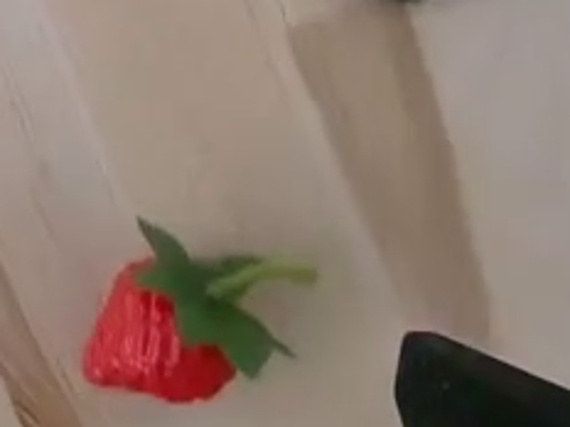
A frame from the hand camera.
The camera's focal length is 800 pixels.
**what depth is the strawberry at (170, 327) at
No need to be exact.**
0.16 metres.

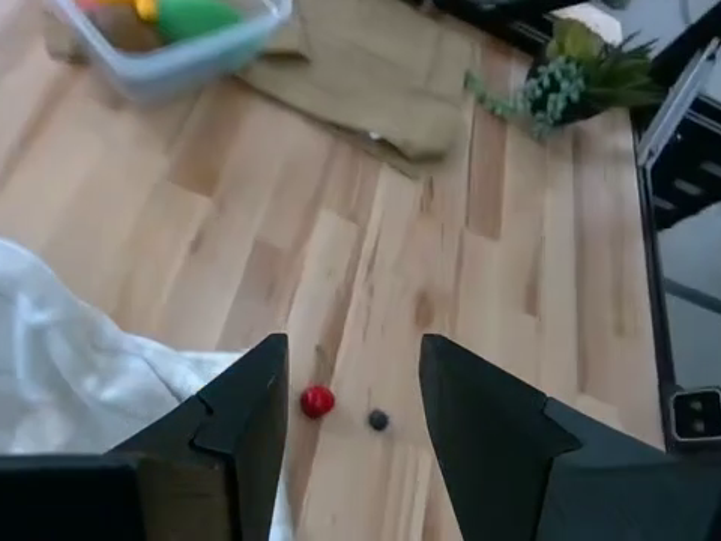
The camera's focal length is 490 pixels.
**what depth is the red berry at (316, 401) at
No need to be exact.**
0.33 metres.

